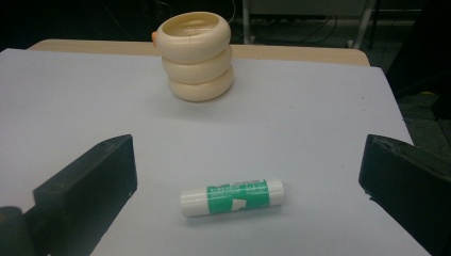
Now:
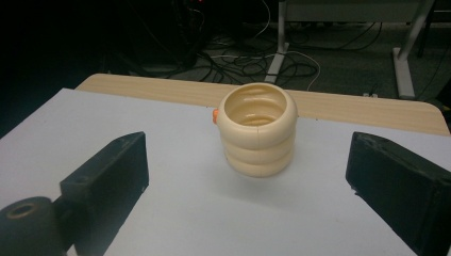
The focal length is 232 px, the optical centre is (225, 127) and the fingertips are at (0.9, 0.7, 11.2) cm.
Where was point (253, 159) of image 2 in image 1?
[190, 76]
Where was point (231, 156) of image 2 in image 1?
[172, 80]
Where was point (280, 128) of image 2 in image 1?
[212, 38]
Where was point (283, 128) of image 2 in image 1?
[216, 38]
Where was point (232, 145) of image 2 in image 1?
[169, 63]
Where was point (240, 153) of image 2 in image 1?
[177, 70]
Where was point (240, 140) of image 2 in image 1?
[174, 51]
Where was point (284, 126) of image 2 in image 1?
[217, 36]
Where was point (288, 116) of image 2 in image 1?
[220, 30]
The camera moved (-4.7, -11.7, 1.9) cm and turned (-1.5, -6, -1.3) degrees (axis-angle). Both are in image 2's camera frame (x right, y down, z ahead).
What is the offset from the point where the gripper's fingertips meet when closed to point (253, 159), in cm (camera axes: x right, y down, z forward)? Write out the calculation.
Match in image 1: (190, 76)
Lens distortion: small
With the camera's turn undone = (190, 76) rotated by (1.5, 6, 1.3) degrees = (216, 70)
Shift in y = 70 - 159 = -89 px
Pixels from centre = 70 - 127 = -57 px
Depth = (focal length * move down - pixels from centre * move ahead) / shift = (232 * (-11.7) - (-57) * 1.9) / (-89) = (-2714.4 - (-108.3)) / (-89) = -2606.1 / (-89) = 29.3 cm
Right of the camera = (x - centre x) * depth / focal length = (253 - 225) * 29.3 / 232 = 3.5 cm
Down from the camera = (y - centre y) * depth / focal length = (159 - 127) * 29.3 / 232 = 4.0 cm
Offset = (right, down, depth) - fingertips = (3.5, 4.0, 29.3) - (0.9, 0.7, 11.2) = (2.6, 3.3, 18.1) cm
Between the fingers? no
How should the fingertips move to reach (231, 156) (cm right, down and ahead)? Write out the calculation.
Match in image 1: (172, 80)
Lens distortion: small
With the camera's turn undone = (172, 80) rotated by (1.5, 6, 1.3) degrees = (198, 74)
Shift in y = 74 - 156 = -82 px
Pixels from centre = 74 - 127 = -53 px
Depth = (focal length * move down - pixels from centre * move ahead) / shift = (232 * (-11.7) - (-53) * 1.9) / (-82) = (-2714.4 - (-100.7)) / (-82) = -2613.7 / (-82) = 31.9 cm
Right of the camera = (x - centre x) * depth / focal length = (231 - 225) * 31.9 / 232 = 0.8 cm
Down from the camera = (y - centre y) * depth / focal length = (156 - 127) * 31.9 / 232 = 4.0 cm
Offset = (right, down, depth) - fingertips = (0.8, 4.0, 31.9) - (0.9, 0.7, 11.2) = (-0.1, 3.3, 20.7) cm
Between the fingers? no
